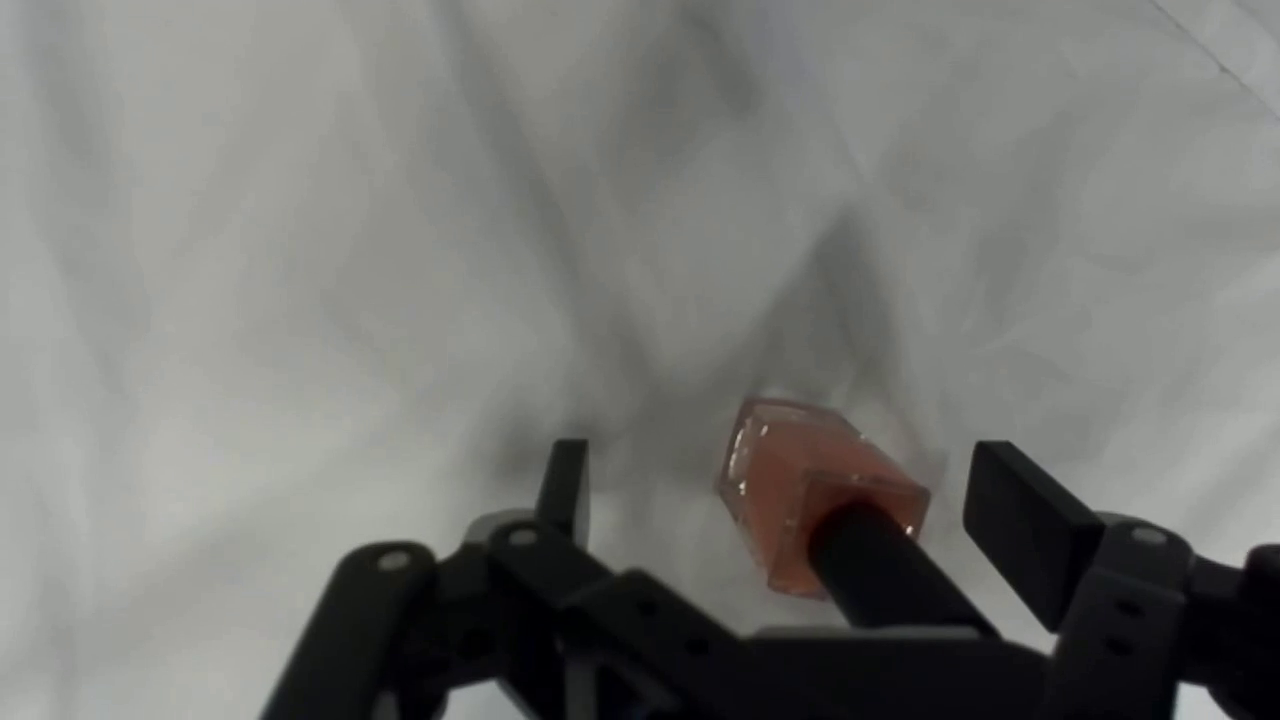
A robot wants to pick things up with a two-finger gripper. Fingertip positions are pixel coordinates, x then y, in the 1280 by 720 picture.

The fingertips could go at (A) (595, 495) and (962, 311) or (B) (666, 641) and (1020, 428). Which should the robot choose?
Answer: B

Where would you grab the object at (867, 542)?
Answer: [[729, 624], [957, 449]]

